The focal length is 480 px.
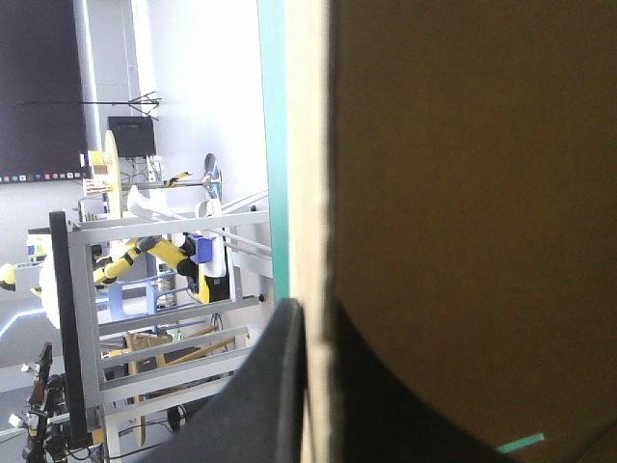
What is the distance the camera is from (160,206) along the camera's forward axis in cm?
238.2

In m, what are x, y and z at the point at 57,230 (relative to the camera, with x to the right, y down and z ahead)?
(-0.824, 0.075, 1.603)

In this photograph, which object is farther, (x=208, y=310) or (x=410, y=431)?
(x=208, y=310)

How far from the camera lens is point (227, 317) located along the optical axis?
12.332 feet

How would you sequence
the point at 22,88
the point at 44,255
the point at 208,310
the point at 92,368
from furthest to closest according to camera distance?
1. the point at 22,88
2. the point at 208,310
3. the point at 44,255
4. the point at 92,368

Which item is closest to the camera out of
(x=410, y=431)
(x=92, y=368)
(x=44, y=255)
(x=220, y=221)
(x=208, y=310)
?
(x=410, y=431)

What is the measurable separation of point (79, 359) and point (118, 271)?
194.1 cm

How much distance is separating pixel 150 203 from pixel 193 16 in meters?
2.352

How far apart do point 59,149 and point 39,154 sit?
19.4 centimetres

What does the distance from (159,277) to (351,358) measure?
4860 mm

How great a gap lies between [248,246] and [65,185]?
9.849ft

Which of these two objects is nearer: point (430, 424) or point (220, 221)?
point (430, 424)

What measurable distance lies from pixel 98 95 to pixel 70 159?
0.753 m

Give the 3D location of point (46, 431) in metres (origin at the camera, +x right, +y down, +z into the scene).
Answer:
(-1.007, 0.876, 1.880)

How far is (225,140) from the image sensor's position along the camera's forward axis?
374.2cm

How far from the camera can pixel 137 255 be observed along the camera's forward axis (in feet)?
11.609

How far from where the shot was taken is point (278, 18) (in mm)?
524

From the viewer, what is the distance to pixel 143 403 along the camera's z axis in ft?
6.078

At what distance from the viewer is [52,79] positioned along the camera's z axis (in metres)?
4.945

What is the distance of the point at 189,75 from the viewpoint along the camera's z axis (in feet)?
14.329

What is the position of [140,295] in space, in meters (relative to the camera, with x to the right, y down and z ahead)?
(-1.655, 0.887, 4.825)

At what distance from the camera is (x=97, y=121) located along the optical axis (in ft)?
16.862

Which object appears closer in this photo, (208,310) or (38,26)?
(208,310)
